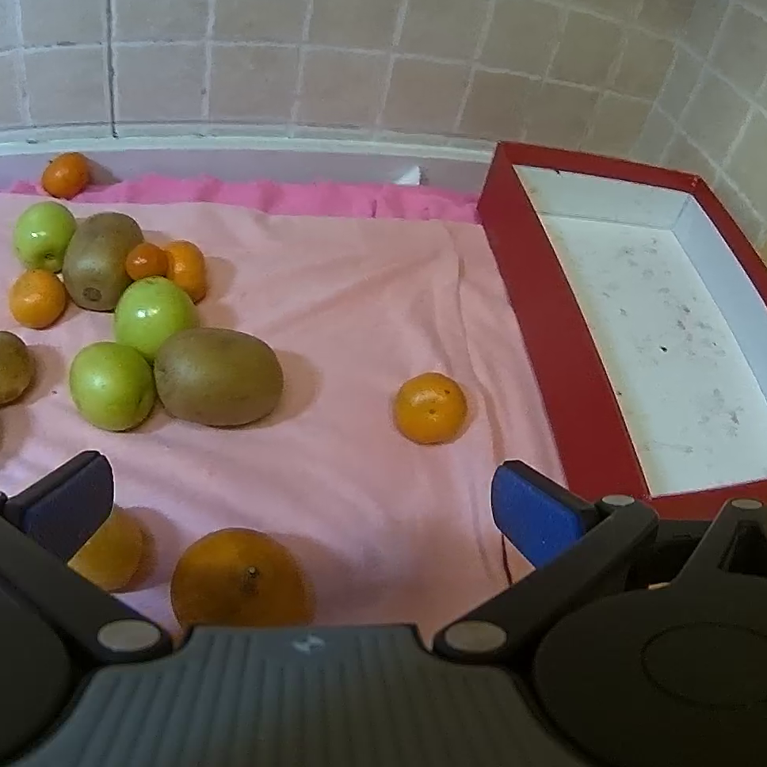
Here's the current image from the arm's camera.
- need width of the orange at (428, 401)
- 4.1 cm
- Is the box farther from the camera than the orange at (428, 401), or is it the other way around?
- the box
- I'd like the distance from the camera to the brown-green kiwi at (93, 272).
- 34.5 cm
